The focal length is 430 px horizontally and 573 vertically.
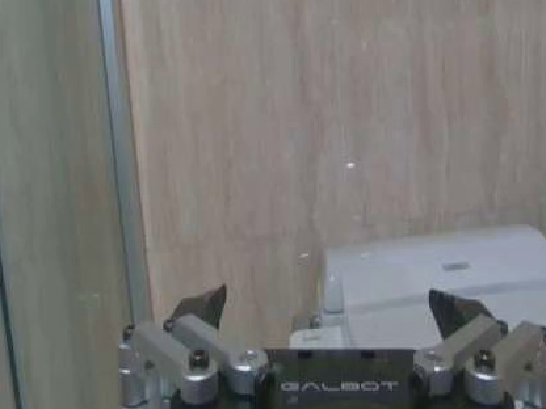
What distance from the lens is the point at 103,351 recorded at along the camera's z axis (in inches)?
35.26

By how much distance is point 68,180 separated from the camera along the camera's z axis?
0.817 m

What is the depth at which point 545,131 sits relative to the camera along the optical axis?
2.820 feet

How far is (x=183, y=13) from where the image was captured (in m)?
0.863

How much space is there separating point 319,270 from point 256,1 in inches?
17.54

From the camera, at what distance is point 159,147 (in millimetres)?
905

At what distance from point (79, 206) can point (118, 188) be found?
9.0 cm

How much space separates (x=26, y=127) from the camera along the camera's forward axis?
0.826 m

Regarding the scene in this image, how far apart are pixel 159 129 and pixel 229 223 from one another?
0.679ft

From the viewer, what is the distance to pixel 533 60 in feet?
2.755

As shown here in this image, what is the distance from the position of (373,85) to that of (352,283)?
345 mm

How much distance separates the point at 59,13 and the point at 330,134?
1.801 ft

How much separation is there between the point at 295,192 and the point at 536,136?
533 millimetres

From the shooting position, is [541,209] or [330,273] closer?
[330,273]

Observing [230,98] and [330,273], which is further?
[230,98]

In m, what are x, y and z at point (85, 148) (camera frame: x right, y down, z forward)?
(-0.353, -0.081, 0.835)

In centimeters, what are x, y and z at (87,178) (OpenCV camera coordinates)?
(-35.1, -3.8, 84.0)

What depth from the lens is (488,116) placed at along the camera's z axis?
861 millimetres

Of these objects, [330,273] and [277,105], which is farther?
[277,105]

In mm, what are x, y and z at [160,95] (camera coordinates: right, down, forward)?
(-229, -171, 890)

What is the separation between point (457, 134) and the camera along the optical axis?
0.870 m
